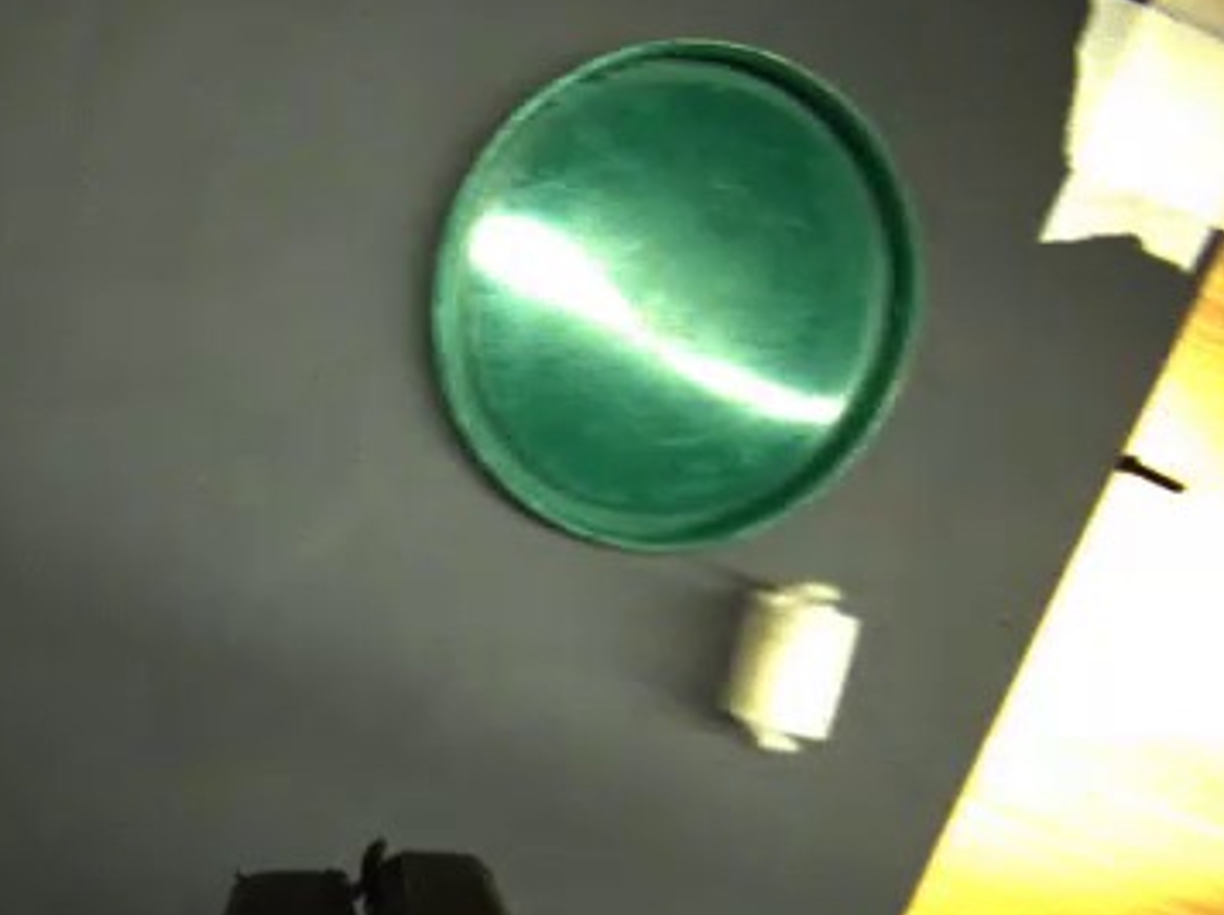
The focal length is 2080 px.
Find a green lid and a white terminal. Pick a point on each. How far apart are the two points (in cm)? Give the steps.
Green lid: at (677, 293), depth ~ 32.4 cm
White terminal: at (786, 663), depth ~ 32.6 cm
Gap in the image plane ~ 6.0 cm
Depth gap = 32.6 - 32.4 = 0.2 cm
Straight-line distance = sqrt(gap in the image plane**2 + depth gap**2) = sqrt(6.0**2 + 0.2**2) = 6.0 cm
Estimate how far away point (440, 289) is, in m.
0.320
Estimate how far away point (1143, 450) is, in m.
0.338
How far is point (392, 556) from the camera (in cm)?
32.7
